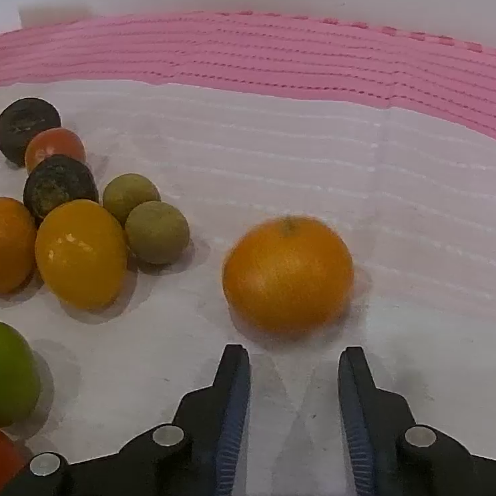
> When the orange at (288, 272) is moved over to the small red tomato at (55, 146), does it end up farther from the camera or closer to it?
Farther
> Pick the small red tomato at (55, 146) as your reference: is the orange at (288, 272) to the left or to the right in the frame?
Right
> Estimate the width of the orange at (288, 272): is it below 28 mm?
No
